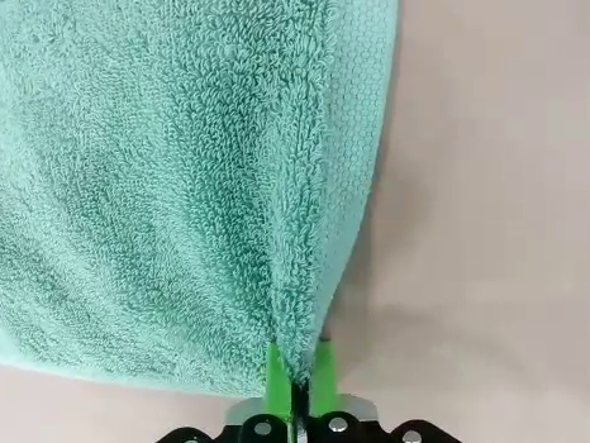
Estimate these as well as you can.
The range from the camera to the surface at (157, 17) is 12.0 cm.
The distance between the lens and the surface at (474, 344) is 14.2 cm.
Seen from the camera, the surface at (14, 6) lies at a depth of 12.2 cm.
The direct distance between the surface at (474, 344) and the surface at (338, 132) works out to 8.3 cm.
